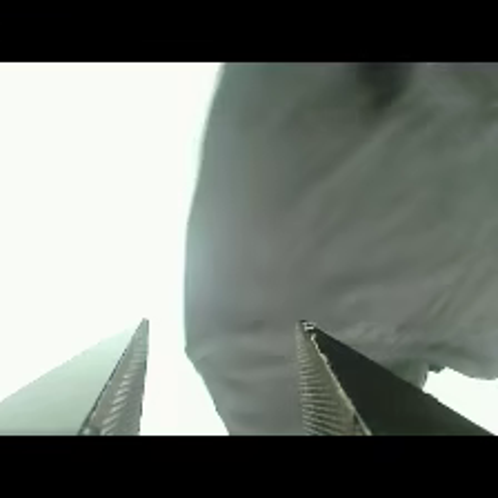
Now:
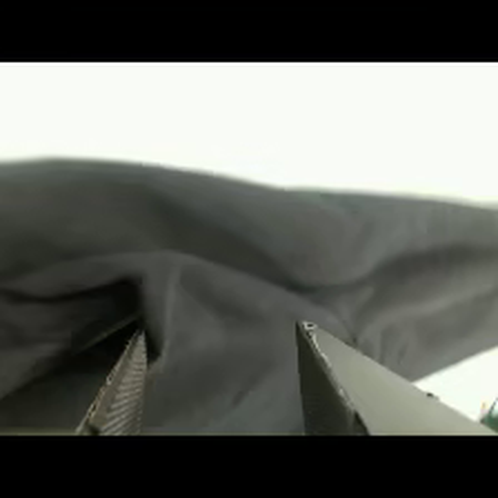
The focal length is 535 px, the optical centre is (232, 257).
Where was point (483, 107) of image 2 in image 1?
out of view
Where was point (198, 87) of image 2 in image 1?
out of view
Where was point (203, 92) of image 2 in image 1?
out of view
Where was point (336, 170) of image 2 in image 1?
out of view
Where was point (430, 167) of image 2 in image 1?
out of view
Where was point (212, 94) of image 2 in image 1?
out of view
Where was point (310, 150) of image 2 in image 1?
out of view
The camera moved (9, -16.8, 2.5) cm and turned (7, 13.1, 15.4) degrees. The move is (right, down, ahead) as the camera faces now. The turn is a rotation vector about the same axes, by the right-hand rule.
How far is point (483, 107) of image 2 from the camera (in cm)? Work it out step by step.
In image 1: out of view, so can't triangulate
Depth by eye ≈ 37.5 cm
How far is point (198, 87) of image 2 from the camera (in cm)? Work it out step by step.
In image 1: out of view, so can't triangulate
Depth by eye ≈ 21.0 cm
